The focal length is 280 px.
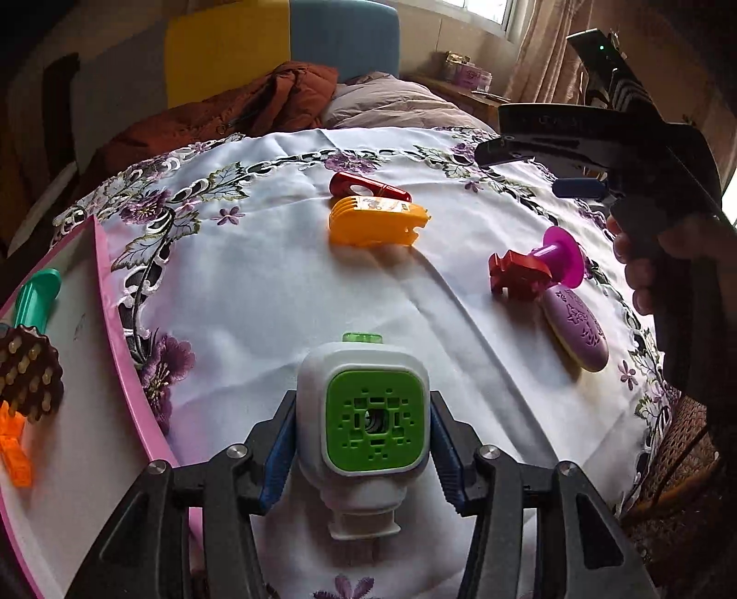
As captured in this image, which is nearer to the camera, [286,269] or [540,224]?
[286,269]

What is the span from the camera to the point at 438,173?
0.29 m

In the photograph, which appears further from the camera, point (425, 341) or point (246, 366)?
point (425, 341)

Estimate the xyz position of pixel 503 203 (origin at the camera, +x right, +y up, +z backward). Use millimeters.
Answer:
(162, 136, -276)

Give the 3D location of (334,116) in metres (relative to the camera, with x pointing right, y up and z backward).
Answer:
(-0.060, 0.435, -0.484)

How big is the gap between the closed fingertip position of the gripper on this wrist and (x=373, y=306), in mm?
59

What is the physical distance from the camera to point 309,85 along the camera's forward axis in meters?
0.45

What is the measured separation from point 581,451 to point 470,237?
7.52 inches

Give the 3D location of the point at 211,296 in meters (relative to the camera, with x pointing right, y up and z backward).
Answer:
(-0.094, 0.016, -0.159)

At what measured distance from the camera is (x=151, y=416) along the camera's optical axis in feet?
0.33

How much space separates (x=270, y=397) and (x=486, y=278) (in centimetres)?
17.1

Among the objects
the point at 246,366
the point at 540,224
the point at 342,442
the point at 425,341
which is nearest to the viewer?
the point at 342,442

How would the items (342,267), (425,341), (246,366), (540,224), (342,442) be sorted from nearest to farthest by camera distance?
(342,442), (246,366), (425,341), (342,267), (540,224)

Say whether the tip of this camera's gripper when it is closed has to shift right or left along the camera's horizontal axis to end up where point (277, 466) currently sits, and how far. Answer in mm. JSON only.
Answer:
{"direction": "left", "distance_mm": 26}

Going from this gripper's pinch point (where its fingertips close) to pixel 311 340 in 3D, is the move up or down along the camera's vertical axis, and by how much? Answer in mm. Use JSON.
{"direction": "up", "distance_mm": 25}

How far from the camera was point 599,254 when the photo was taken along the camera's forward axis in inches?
10.31

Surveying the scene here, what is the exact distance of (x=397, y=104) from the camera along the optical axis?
46.6cm

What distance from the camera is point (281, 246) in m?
0.19

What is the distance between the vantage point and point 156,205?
0.21 m

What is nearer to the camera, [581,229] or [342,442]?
[342,442]

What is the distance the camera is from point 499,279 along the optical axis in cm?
18.4

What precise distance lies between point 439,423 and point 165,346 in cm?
15.1

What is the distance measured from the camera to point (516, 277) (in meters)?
0.18

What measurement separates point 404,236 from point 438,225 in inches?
2.00

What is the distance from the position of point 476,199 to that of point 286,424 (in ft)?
0.94

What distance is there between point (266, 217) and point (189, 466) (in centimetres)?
19.0

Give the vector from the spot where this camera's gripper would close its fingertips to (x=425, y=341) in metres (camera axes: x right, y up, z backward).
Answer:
(0.036, 0.024, -0.029)
